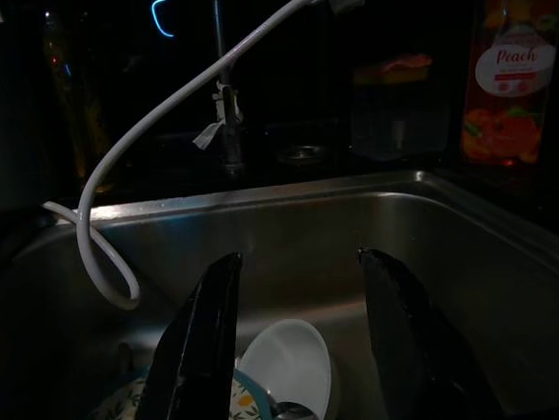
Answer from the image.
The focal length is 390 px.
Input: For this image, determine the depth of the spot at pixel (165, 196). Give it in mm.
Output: About 540 mm
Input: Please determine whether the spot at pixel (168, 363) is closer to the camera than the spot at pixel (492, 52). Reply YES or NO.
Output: YES
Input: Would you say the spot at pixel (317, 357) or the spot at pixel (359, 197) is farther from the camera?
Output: The spot at pixel (359, 197)
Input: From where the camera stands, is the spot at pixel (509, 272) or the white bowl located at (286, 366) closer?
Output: The spot at pixel (509, 272)
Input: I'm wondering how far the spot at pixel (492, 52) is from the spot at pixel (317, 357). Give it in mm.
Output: About 417 mm
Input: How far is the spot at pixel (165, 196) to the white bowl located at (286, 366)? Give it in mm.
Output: About 277 mm
